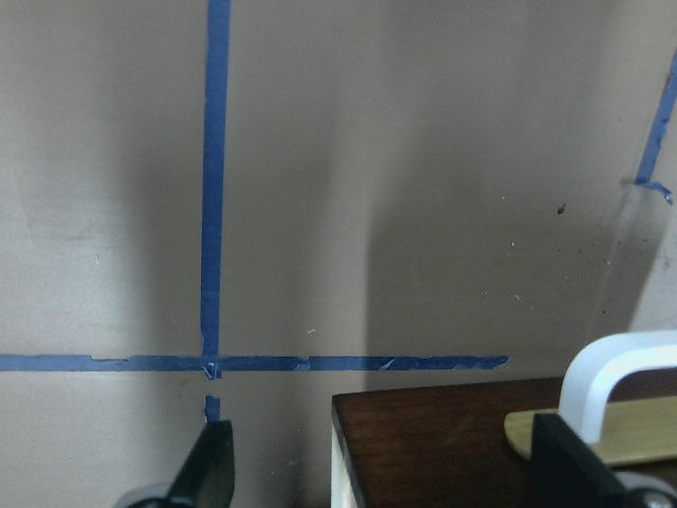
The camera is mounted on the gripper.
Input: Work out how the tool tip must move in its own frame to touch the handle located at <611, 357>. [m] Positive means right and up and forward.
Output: +0.08, +0.02, +0.00
